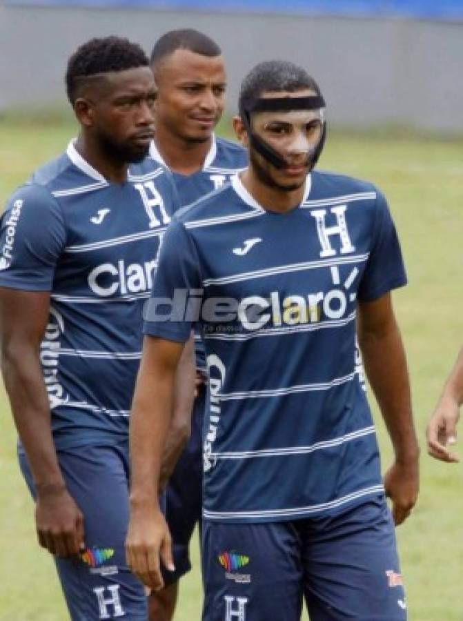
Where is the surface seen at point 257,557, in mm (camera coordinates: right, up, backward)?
(83, -781, -11594)

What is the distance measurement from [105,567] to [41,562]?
5.42m

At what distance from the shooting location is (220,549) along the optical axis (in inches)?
464

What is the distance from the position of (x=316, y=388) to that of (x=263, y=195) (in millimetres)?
644

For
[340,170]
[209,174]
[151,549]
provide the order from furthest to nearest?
1. [340,170]
2. [209,174]
3. [151,549]

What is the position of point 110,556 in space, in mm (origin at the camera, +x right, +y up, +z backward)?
(-412, -839, -12539)

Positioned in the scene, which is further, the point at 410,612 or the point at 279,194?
the point at 410,612

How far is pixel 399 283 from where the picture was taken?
12.1 meters

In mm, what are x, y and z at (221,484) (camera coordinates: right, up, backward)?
(-33, -557, -11789)

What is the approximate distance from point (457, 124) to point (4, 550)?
3239 centimetres

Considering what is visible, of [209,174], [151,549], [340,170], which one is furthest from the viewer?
[340,170]

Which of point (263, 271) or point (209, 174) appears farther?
point (209, 174)

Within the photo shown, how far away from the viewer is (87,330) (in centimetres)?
1284

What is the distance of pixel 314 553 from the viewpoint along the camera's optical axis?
1166 centimetres

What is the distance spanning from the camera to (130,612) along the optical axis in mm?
12547

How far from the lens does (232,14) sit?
50.9 metres

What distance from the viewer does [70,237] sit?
12703 mm

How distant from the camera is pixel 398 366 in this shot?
1215cm

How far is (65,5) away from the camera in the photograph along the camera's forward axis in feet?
170

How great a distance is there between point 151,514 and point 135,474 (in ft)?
0.49

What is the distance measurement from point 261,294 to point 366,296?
0.67 meters

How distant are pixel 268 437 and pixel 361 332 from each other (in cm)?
78
